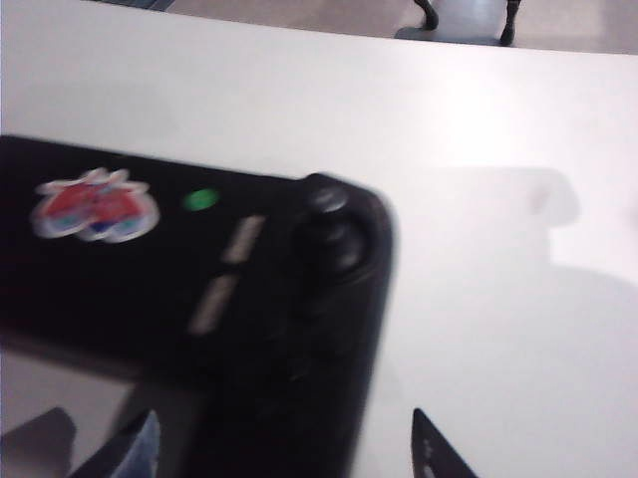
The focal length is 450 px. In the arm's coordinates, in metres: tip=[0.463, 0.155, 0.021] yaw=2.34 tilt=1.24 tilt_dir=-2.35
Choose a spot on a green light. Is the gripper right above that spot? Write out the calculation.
Green light: pixel (200, 199)
Going straight down, the gripper lands at: (292, 440)
Error right in the image ≈ -0.041 m
Error up in the image ≈ 0.086 m
Image right, in the arm's axes = (cos(yaw), sin(yaw)) = (cos(2.34), sin(2.34)) = (-0.696, 0.718)
Image up, in the arm's axes = (-sin(yaw), cos(yaw)) = (-0.718, -0.696)
Move = error right * image right + error up * image up = -0.041 * (-0.696, 0.718) + 0.086 * (-0.718, -0.696) = (-0.033, -0.089) m
Goal = tip + move = (0.463, 0.155) + (-0.033, -0.089) = (0.430, 0.066) m
Distance to move = sqrt((-0.033)^2 + (-0.089)^2) = 0.095 m
Lined up (within 0.02 m)? 0.095 >= 0.02, so no
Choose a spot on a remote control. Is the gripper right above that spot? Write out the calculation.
Remote control: pixel (231, 286)
Going straight down, the gripper lands at: (292, 440)
Error right in the image ≈ -0.023 m
Error up in the image ≈ 0.048 m
Image right, in the arm's axes = (cos(yaw), sin(yaw)) = (cos(2.34), sin(2.34)) = (-0.696, 0.718)
Image up, in the arm's axes = (-sin(yaw), cos(yaw)) = (-0.718, -0.696)
Move = error right * image right + error up * image up = -0.023 * (-0.696, 0.718) + 0.048 * (-0.718, -0.696) = (-0.018, -0.050) m
Goal = tip + move = (0.463, 0.155) + (-0.018, -0.050) = (0.445, 0.105) m
Distance to move = sqrt((-0.018)^2 + (-0.050)^2) = 0.053 m
Lined up (within 0.02 m)? 0.053 >= 0.02, so no
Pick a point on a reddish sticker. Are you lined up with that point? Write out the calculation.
Reddish sticker: pixel (94, 206)
Going straight down, the gripper lands at: (292, 440)
Error right in the image ≈ -0.080 m
Error up in the image ≈ 0.083 m
Image right, in the arm's axes = (cos(yaw), sin(yaw)) = (cos(2.34), sin(2.34)) = (-0.696, 0.718)
Image up, in the arm's axes = (-sin(yaw), cos(yaw)) = (-0.718, -0.696)
Move = error right * image right + error up * image up = -0.080 * (-0.696, 0.718) + 0.083 * (-0.718, -0.696) = (-0.004, -0.115) m
Goal = tip + move = (0.463, 0.155) + (-0.004, -0.115) = (0.459, 0.040) m
Distance to move = sqrt((-0.004)^2 + (-0.115)^2) = 0.115 m
Lined up (within 0.02 m)? 0.115 >= 0.02, so no
